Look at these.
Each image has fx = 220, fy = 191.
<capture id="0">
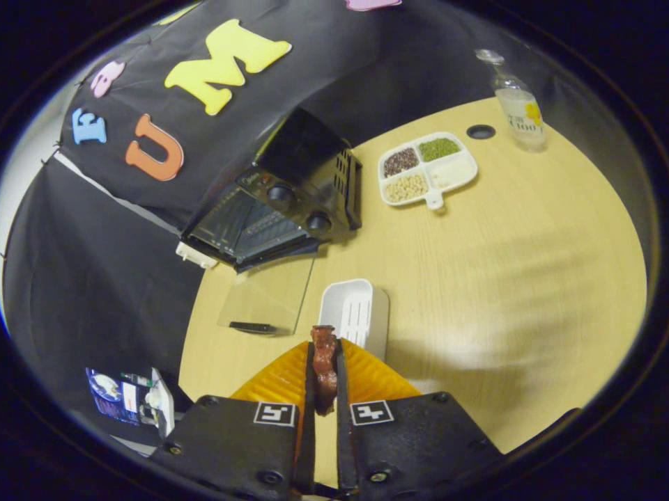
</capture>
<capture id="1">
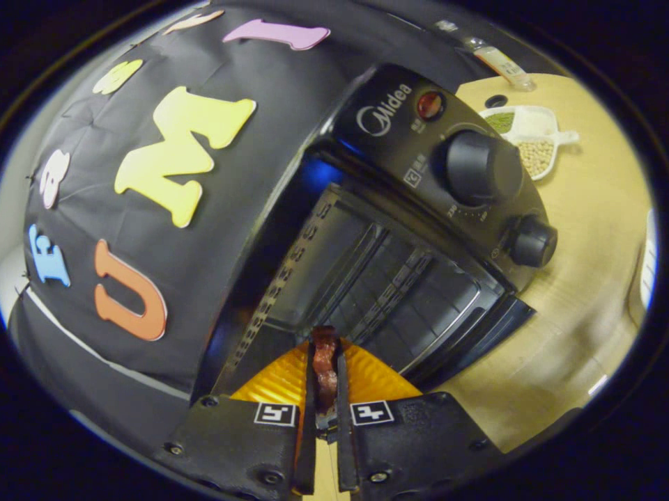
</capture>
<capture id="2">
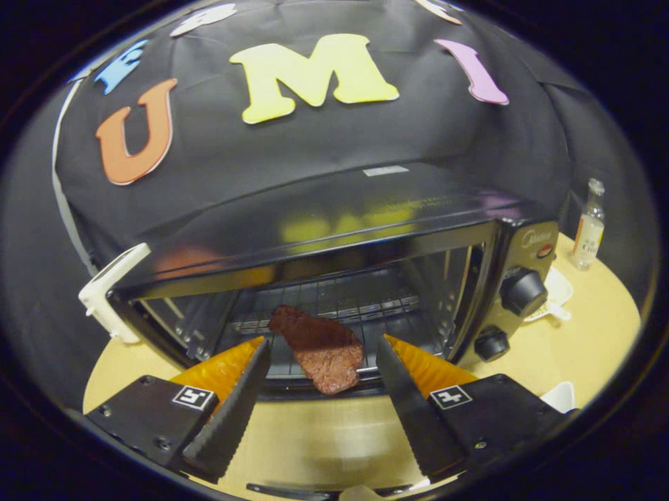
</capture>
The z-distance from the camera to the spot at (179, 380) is 7.2 centimeters.
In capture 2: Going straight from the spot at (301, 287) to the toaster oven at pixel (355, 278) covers 7.9 centimeters.
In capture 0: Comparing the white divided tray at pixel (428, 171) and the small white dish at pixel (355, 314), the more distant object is the white divided tray.
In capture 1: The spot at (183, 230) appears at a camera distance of 42.8 centimeters.
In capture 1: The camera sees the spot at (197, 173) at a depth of 40.6 centimeters.
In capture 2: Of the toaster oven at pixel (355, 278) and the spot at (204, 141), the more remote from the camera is the spot at (204, 141).
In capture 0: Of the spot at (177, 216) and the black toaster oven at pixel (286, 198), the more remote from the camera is the spot at (177, 216).
